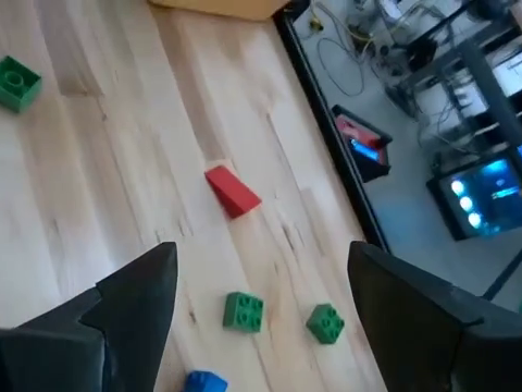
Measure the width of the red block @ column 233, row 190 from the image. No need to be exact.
roughly 3cm
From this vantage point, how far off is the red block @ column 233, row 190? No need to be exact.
Approximately 39cm.
